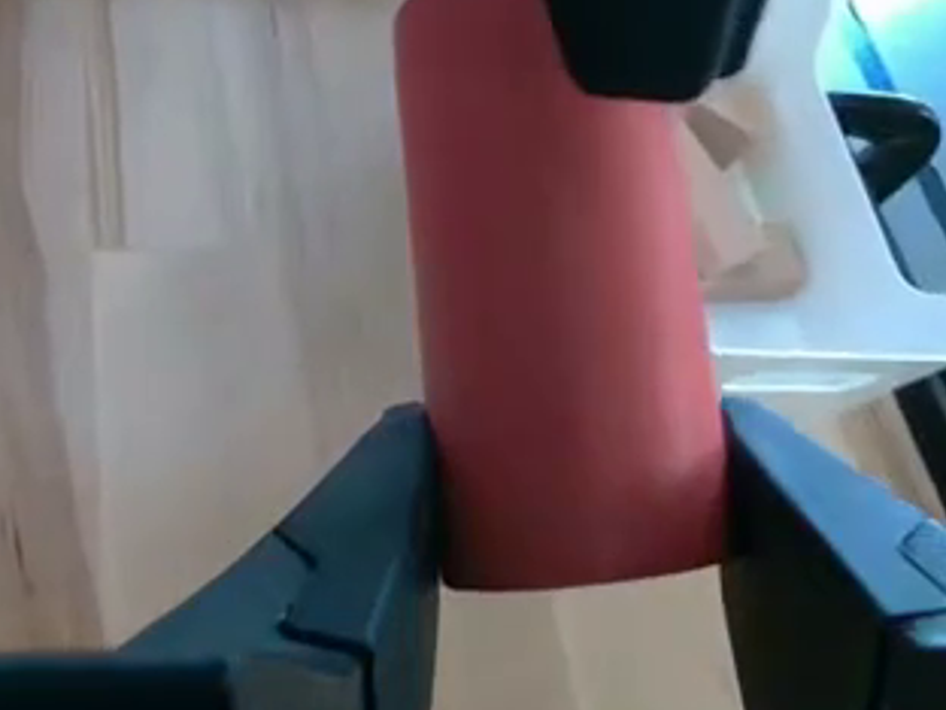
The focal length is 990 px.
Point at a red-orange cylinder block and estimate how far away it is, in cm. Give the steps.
Position in the image: (565, 353)
Edges: (416, 283), (691, 254)
Size in pixels = sqrt((691 - 416)^2 + (283 - 254)^2) = 277 px
True size ≈ 2.7 cm
Depth = focal length * true size / size in pixels = 990 * 2.7 / 277 = 9.6 cm
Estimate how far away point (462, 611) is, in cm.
30.6
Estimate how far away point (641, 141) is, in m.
0.096
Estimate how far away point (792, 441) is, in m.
0.093
